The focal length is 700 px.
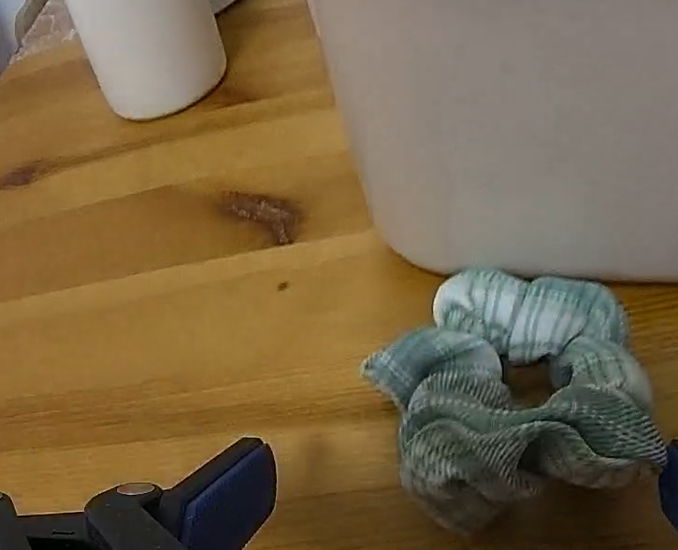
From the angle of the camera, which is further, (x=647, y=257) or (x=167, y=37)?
(x=167, y=37)

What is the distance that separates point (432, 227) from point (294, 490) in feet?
0.276

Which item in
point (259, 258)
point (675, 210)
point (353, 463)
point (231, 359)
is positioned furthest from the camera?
point (259, 258)

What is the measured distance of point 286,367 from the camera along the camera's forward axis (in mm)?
216

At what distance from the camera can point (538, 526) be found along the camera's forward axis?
0.167 metres

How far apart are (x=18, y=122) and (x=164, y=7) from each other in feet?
0.422

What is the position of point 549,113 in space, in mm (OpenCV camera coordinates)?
(47, -37, 151)

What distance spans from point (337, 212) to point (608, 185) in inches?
4.43

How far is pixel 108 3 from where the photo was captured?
0.902 feet

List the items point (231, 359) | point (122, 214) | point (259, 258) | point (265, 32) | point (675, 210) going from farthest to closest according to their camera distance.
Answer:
point (265, 32) > point (122, 214) > point (259, 258) > point (231, 359) > point (675, 210)

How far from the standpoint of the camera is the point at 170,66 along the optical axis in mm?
307

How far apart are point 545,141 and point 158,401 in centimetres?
14.3

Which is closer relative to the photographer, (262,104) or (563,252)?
(563,252)

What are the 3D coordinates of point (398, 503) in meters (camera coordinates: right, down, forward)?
(0.015, 0.061, 0.180)

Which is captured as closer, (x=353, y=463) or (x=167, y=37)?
(x=353, y=463)

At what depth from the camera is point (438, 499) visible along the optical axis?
0.146 m

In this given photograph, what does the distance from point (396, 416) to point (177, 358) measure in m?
0.078

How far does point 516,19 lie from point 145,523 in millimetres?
114

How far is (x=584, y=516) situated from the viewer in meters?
0.165

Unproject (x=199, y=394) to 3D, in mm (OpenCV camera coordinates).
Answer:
(-45, 37, 216)

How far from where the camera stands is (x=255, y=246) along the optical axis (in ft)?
0.831

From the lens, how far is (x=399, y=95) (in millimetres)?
159

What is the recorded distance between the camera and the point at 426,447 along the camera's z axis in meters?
0.145
